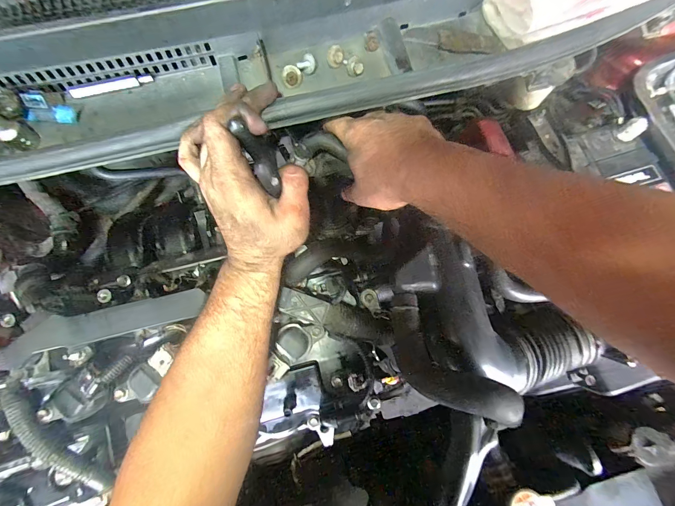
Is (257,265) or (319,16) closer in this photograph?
(257,265)

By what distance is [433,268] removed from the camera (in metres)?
0.281

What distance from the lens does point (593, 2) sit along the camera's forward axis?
279 millimetres

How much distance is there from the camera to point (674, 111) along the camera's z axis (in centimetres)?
37.1

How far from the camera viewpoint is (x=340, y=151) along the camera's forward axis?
11.44 inches

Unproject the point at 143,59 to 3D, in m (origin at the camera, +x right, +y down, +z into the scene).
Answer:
(-0.177, -0.177, 0.277)

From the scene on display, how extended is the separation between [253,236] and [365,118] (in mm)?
149

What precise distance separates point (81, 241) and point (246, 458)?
0.539 metres

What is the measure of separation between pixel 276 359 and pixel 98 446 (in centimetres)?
22.2

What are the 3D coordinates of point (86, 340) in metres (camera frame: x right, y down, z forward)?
(-0.270, 0.095, 0.327)

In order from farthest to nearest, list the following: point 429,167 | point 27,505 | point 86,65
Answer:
point 27,505
point 86,65
point 429,167

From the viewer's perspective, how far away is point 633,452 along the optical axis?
373 millimetres

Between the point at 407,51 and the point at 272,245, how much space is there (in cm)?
24.0

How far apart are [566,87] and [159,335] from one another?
66.9cm

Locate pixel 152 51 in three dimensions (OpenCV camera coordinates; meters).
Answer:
(-0.166, -0.182, 0.273)

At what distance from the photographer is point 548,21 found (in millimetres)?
277

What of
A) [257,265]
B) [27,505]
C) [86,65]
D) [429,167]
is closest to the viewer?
[429,167]

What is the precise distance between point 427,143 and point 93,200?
679 mm

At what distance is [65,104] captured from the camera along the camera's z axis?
28.3 cm

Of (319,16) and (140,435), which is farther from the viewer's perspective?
(319,16)

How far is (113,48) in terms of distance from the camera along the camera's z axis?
26.6cm

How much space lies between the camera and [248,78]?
285mm

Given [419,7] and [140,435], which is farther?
[419,7]
